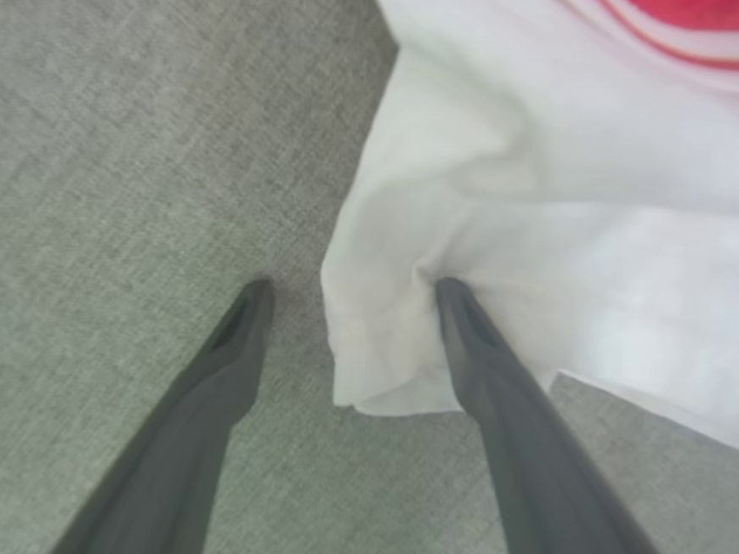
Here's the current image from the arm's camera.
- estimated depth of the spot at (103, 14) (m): 0.070
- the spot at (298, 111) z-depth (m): 0.075
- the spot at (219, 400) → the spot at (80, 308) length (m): 0.038
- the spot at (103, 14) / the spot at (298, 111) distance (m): 0.038
